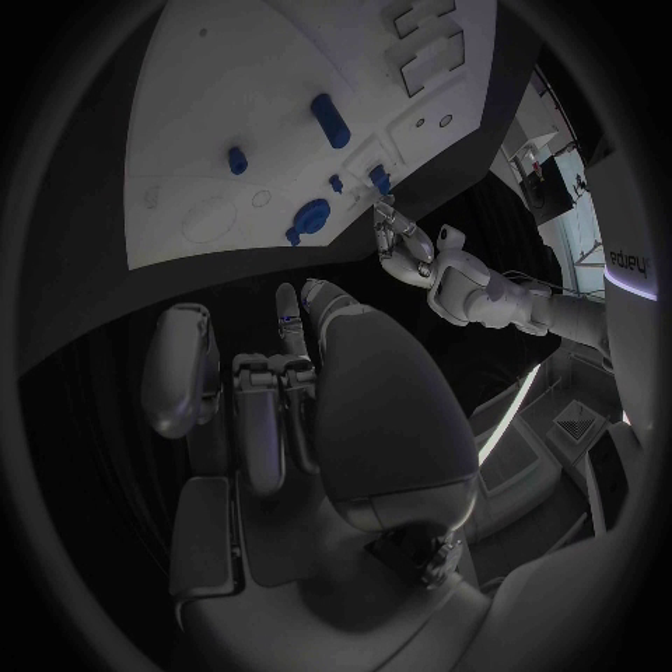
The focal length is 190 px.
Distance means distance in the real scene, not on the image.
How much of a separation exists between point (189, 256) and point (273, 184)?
0.446 ft

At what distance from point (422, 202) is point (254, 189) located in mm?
512

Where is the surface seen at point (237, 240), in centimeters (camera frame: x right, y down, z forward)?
(-13.3, -10.7, 22.9)

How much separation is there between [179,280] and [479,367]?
4.430 feet

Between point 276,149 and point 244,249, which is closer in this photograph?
point 276,149

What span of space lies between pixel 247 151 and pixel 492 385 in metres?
1.447

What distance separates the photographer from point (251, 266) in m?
0.334

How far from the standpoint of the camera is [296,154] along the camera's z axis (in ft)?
0.465

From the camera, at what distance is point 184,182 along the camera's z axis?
10.7cm

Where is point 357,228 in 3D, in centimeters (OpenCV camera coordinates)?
(6.5, -22.4, 45.6)

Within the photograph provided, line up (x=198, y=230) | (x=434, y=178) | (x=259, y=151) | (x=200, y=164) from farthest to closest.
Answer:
(x=434, y=178)
(x=198, y=230)
(x=259, y=151)
(x=200, y=164)

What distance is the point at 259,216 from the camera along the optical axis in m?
0.214

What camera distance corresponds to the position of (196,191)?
0.123 metres

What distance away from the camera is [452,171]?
344 millimetres

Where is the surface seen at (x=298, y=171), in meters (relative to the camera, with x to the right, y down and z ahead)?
(-0.035, -0.137, 0.165)

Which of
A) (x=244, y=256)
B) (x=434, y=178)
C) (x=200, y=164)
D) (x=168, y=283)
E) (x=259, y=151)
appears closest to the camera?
(x=200, y=164)

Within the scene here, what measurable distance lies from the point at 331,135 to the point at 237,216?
0.140 m

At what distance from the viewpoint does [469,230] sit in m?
0.946

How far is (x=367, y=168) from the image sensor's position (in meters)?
0.218

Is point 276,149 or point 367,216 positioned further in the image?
point 367,216

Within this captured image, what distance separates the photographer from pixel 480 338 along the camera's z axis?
0.911 metres

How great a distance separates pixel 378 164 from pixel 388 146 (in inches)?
1.06

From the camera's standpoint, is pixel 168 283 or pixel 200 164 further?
pixel 168 283
